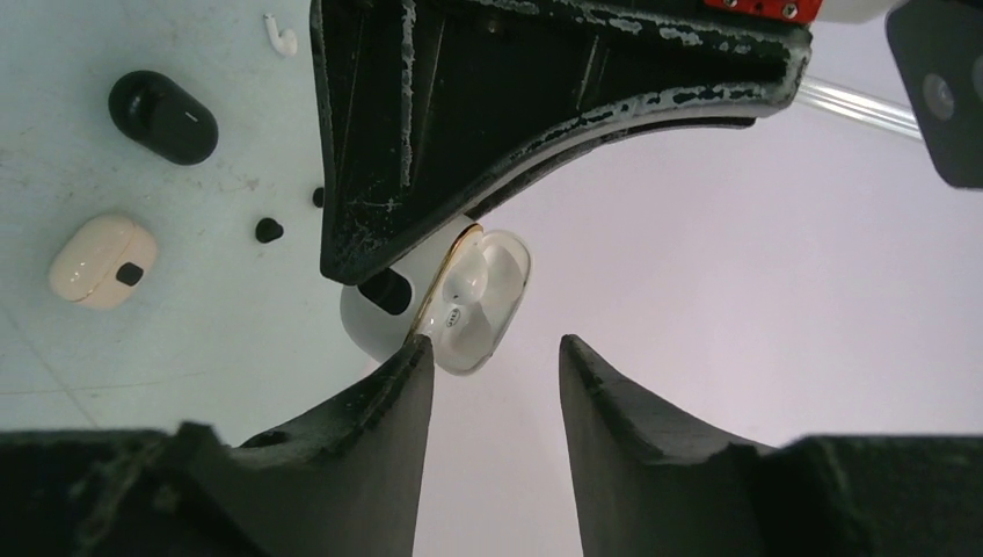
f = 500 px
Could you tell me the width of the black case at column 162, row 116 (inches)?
1.5 in

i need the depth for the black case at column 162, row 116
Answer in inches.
10.6 in

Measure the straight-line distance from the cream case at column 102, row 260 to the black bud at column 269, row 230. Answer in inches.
6.1 in

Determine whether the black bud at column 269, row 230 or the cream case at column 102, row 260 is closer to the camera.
the cream case

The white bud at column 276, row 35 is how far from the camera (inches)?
13.9 in

